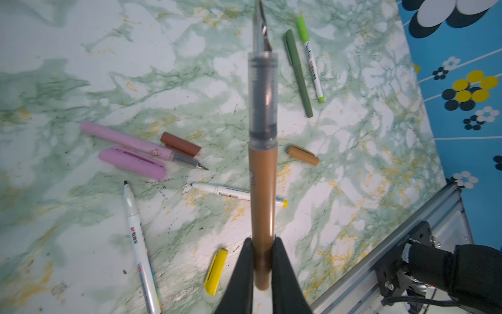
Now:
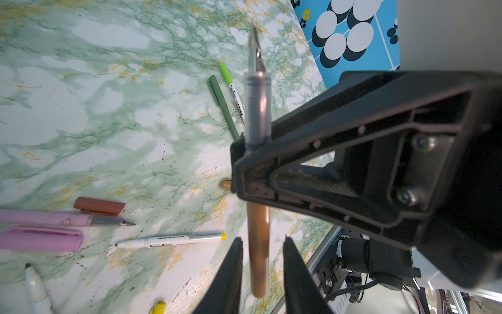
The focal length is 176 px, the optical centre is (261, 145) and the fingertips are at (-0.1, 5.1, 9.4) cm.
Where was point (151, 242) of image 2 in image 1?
[220, 190]
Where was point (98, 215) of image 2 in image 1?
[178, 153]
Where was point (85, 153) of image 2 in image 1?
[171, 93]
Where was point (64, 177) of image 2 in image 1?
[154, 112]
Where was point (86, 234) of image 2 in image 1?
[168, 168]
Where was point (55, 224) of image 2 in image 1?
[146, 152]
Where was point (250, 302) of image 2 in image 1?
[303, 277]
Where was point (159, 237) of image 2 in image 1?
[227, 187]
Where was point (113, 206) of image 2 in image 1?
[191, 147]
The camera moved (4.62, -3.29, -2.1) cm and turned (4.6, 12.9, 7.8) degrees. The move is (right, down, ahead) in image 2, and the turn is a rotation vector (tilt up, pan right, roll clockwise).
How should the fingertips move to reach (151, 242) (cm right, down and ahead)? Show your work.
Match in image 1: (220, 190)
Lens distortion: small
Without the rotation = (220, 190) rotated by (-4.6, -12.9, -7.8) degrees = (182, 218)
Disparity in x = 182 − 151 = 31 px
Pixels from centre = 182 − 261 = -79 px
Depth = (focal length × move right − pixels from centre × move ahead) ÷ disparity = (176 × 4.62 − (-79) × (-2.1)) ÷ 31 = (813.12 − 165.9) ÷ 31 = 647.22 ÷ 31 = 20.9 cm
Right of the camera ≈ -13.2 cm
Down from the camera ≈ 10.8 cm
From the fingertips = (right, down, depth) − fingertips = (-13.2, 10.8, 20.9) − (-0.1, 5.1, 9.4) = (-13.1, 5.7, 11.5) cm
Is that point where the fingertips would close? no
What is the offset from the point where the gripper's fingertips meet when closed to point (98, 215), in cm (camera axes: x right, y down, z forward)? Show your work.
Match in image 1: (178, 153)
Lens distortion: small, but non-square pixels can throw off triangulation
Estimated depth ≈ 18.8 cm
Right of the camera ≈ -17.6 cm
Down from the camera ≈ 7.0 cm
From the fingertips = (right, down, depth) − fingertips = (-17.6, 7.0, 18.8) − (-0.1, 5.1, 9.4) = (-17.5, 1.9, 9.4) cm
Is that point where the fingertips would close? no
